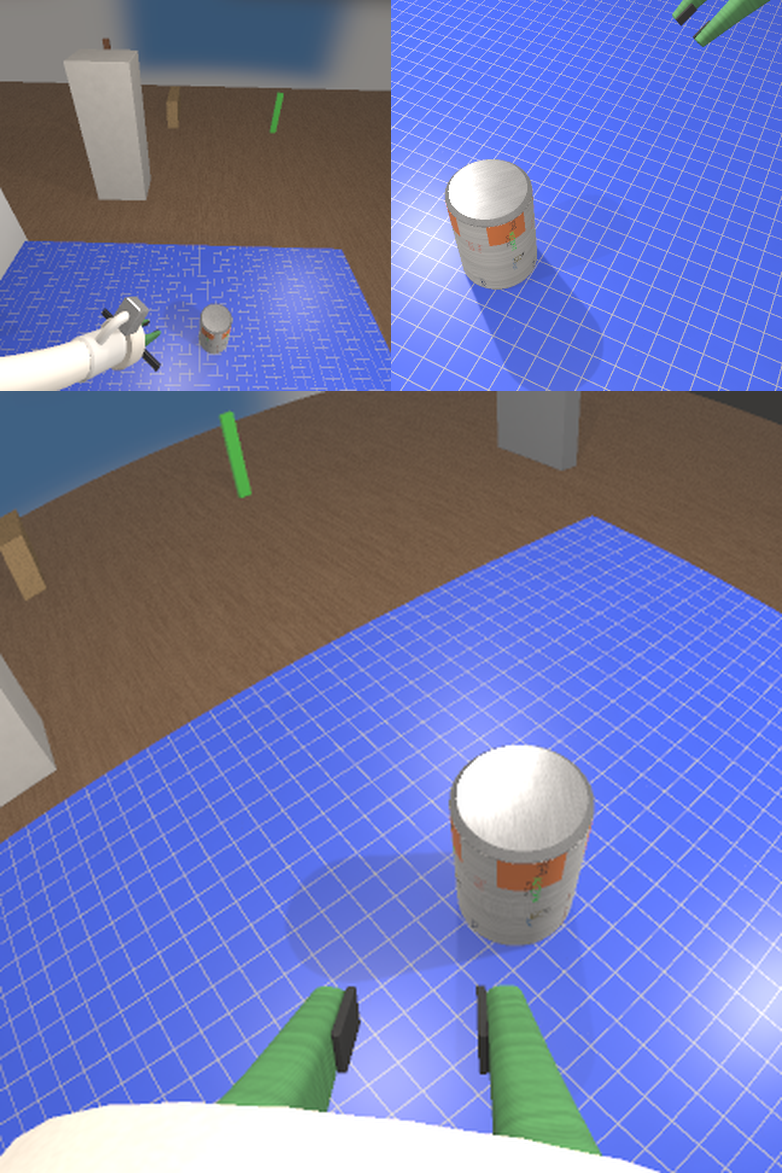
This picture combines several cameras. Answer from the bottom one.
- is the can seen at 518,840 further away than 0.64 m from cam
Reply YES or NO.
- NO
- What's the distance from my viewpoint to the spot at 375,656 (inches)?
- 21.5 in
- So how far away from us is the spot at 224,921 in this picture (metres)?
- 0.396 m
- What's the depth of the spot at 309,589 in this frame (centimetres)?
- 226.7 cm
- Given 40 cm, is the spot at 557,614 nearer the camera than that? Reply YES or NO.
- NO
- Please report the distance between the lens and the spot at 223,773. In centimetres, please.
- 48.0 cm
